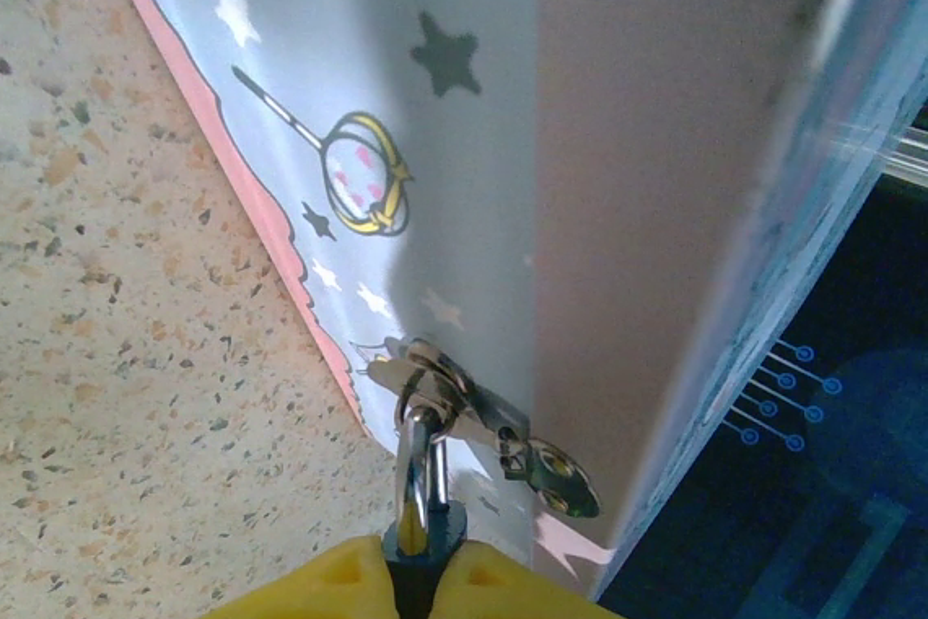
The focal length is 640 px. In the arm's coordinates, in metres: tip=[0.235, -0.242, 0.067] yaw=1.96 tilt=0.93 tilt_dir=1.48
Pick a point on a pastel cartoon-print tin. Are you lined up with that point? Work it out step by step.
Pastel cartoon-print tin: at (424, 150)
Spot straight below the gripper: (182, 382)
Gap right in the image ≈ 0.015 m
Gap up in the image ≈ 0.059 m
Image right, in the arm's axes = (cos(yaw), sin(yaw)) = (cos(1.96), sin(1.96)) = (-0.379, 0.925)
Image up, in the arm's axes = (-sin(yaw), cos(yaw)) = (-0.925, -0.379)
Move = gap right × image right + gap up × image up = 0.015 × (-0.379, 0.925) + 0.059 × (-0.925, -0.379) = (-0.060, -0.008) m
New position = tip + move = (0.235, -0.242) + (-0.060, -0.008) = (0.175, -0.250) m
Length of the move = √((-0.060)² + (-0.008)²) = 0.061 m
Lined up (within 0.02 m)? 0.061 ≥ 0.02, so no
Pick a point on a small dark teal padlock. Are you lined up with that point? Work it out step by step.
Small dark teal padlock: at (424, 536)
Spot straight below the gripper: (182, 382)
Gap right in the image ≈ 0.002 m
Gap up in the image ≈ 0.010 m, after correcting for the viewing angle (in raw pixels, the point is below the landing spot)
Image right, in the arm's axes = (cos(yaw), sin(yaw)) = (cos(1.96), sin(1.96)) = (-0.379, 0.925)
Image up, in the arm's axes = (-sin(yaw), cos(yaw)) = (-0.925, -0.379)
Move = gap right × image right + gap up × image up = 0.002 × (-0.379, 0.925) + 0.010 × (-0.925, -0.379) = (-0.010, -0.002) m
New position = tip + move = (0.235, -0.242) + (-0.010, -0.002) = (0.225, -0.244) m
Length of the move = √((-0.010)² + (-0.002)²) = 0.010 m
Lined up (within 0.02 m)? 0.010 < 0.02, so yes
